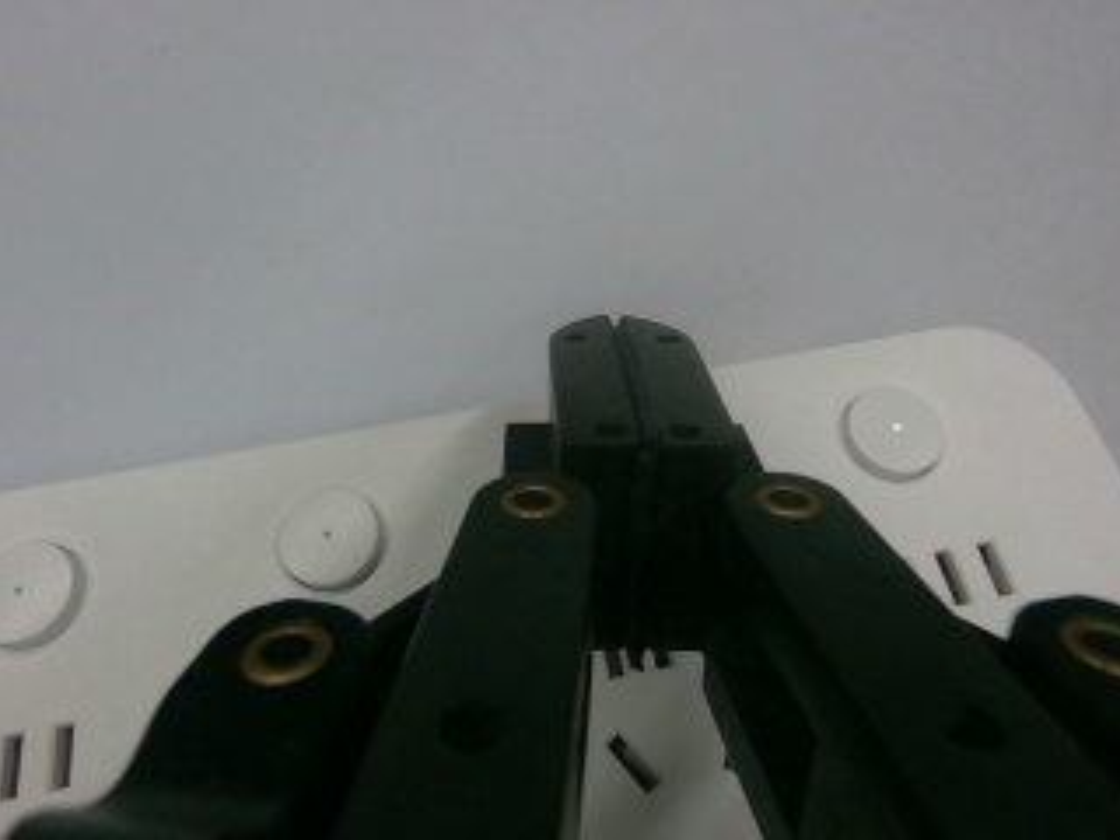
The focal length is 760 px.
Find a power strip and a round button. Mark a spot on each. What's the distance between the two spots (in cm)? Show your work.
Power strip: pixel (26, 603), depth ≈ 10.2 cm
Round button: pixel (890, 425), depth ≈ 11.3 cm
Offset in the image plane ≈ 12.4 cm
Depth offset = 11.3 − 10.2 = 1.1 cm
Distance = √(offset in the image plane² + depth offset²) = √(12.4² + 1.1²) = 12.4 cm
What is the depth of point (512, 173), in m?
0.180
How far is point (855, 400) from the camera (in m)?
0.115
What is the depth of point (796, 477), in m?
0.079
